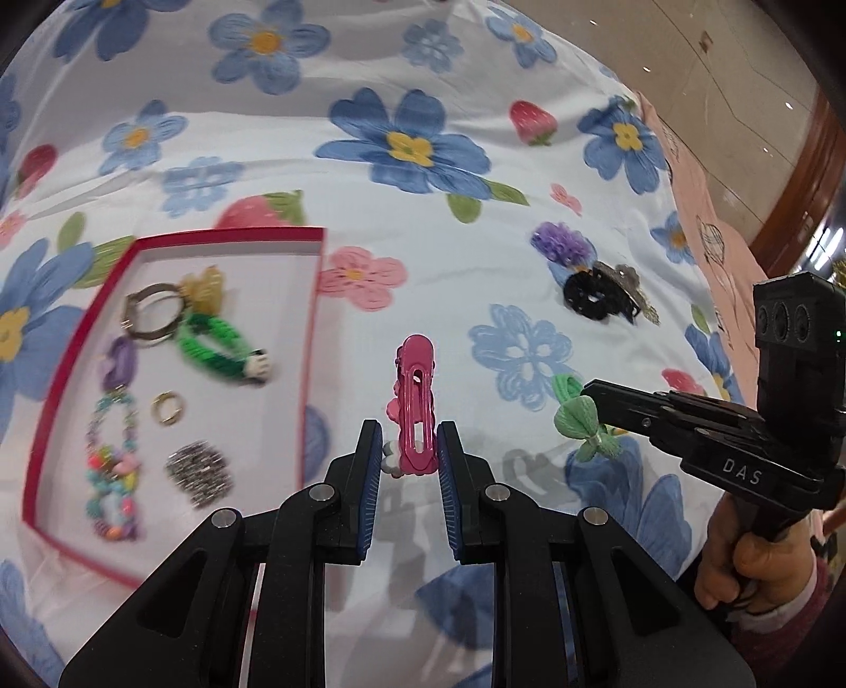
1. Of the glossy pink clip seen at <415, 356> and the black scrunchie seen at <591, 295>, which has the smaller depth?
It's the glossy pink clip.
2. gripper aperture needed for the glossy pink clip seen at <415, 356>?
About 14 millimetres, judging by the image.
